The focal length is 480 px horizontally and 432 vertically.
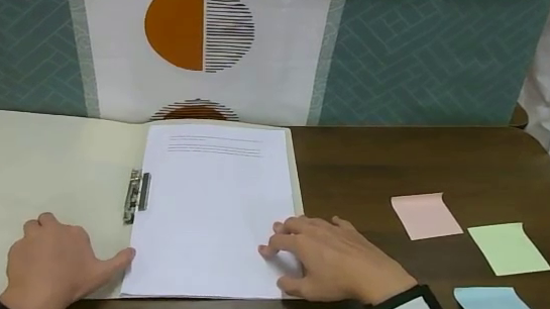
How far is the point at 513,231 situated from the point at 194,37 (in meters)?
0.52

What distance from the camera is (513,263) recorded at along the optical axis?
24.73 inches

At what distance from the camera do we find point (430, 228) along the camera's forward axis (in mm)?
658

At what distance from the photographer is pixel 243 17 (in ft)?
2.11

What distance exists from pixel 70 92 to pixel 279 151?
1.091 feet

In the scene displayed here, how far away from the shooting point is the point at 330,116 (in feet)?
2.56

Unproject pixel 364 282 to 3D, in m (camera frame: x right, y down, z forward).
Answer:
(0.086, 0.135, 0.474)

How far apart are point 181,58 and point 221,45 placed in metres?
0.06

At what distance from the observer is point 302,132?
780mm

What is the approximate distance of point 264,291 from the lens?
0.56 m

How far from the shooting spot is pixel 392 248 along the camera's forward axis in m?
0.63

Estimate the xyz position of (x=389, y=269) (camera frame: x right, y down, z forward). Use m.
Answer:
(0.110, 0.123, 0.479)

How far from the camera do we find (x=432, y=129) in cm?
80.8

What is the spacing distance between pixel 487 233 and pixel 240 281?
0.34 metres

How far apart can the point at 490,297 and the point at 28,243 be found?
523 millimetres

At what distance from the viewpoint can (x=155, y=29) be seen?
64.4cm

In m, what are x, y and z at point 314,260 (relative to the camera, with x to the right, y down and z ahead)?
(0.041, 0.123, 0.517)
